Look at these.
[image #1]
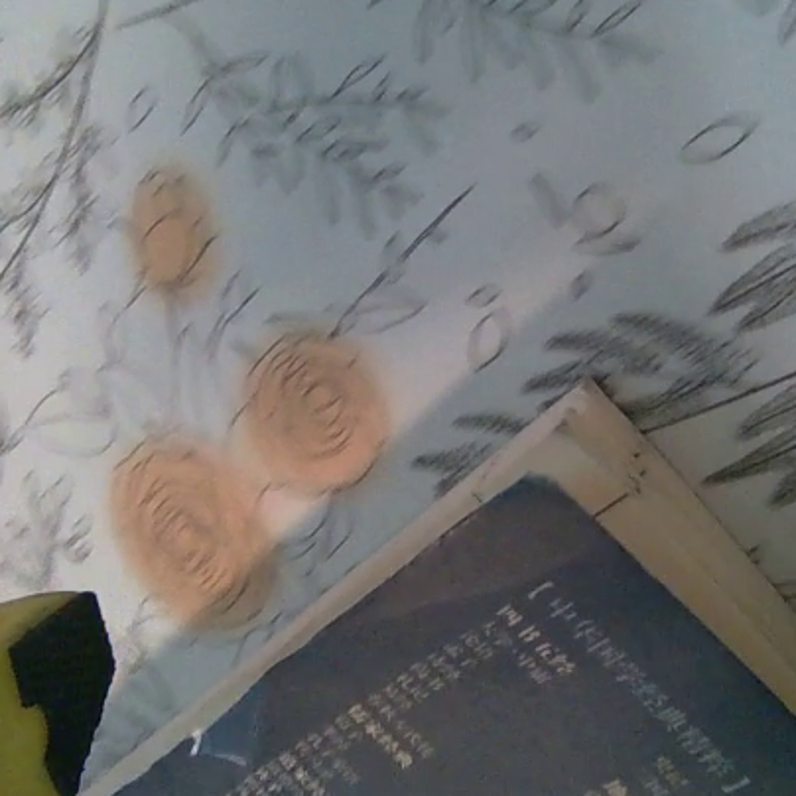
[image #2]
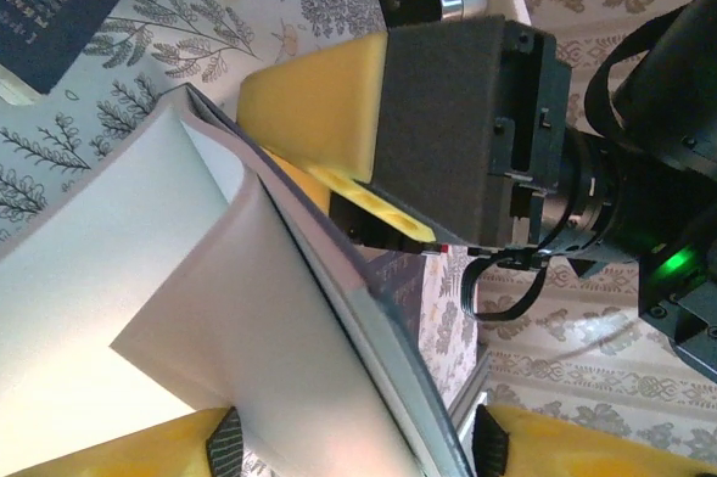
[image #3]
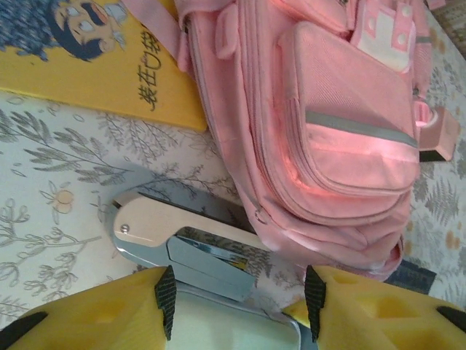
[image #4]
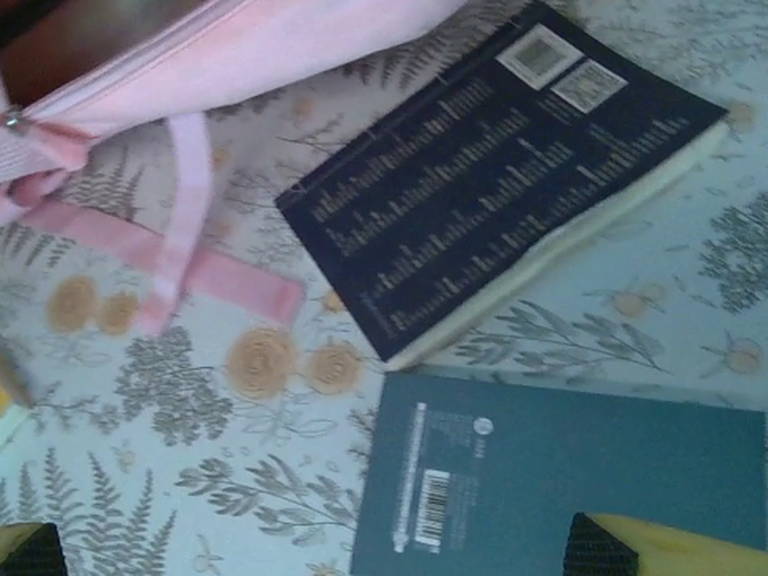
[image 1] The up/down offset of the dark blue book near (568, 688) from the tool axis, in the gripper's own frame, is 0.3 inches down.
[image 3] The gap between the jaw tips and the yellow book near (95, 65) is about 7.8 inches.
